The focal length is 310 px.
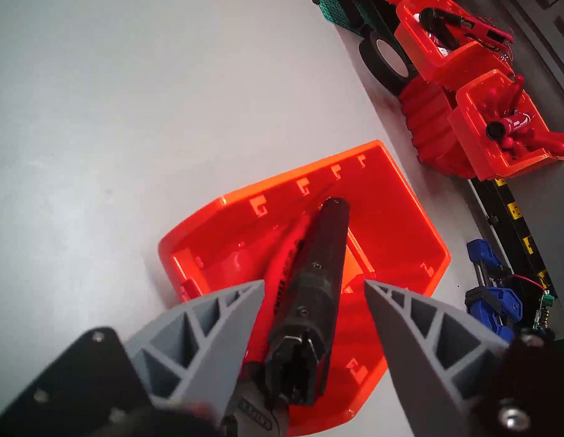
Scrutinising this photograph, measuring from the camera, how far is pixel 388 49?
1.546 ft

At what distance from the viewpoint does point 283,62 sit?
319mm

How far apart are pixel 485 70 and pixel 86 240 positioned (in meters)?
0.433

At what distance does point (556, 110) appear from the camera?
13.46 inches

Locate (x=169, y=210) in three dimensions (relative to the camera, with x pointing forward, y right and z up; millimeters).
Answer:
(188, -68, 5)

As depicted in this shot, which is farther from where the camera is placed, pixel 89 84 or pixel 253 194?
pixel 89 84

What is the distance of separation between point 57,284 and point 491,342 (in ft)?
0.575

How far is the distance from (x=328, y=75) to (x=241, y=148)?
0.644ft

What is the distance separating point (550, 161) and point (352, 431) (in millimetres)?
353

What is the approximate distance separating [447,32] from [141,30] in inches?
13.33

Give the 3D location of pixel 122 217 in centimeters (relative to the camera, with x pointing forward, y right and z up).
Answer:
(17.1, -8.9, 0.0)

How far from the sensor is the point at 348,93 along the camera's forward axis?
0.374m

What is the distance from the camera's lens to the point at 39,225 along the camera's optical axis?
14.5cm

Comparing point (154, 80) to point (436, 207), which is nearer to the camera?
point (154, 80)

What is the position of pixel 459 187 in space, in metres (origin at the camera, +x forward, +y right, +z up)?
(0.467, 0.290, 0.049)

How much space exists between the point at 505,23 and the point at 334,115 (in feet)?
1.095

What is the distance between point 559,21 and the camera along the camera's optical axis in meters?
0.309

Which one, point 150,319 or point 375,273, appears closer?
point 150,319

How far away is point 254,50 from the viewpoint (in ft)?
0.980

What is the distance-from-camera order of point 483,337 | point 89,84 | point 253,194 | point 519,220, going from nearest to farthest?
point 483,337 → point 253,194 → point 89,84 → point 519,220

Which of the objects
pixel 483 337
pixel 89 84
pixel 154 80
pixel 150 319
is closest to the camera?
pixel 483 337

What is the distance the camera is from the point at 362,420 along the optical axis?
202 millimetres

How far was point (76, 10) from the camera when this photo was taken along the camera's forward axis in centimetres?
19.8
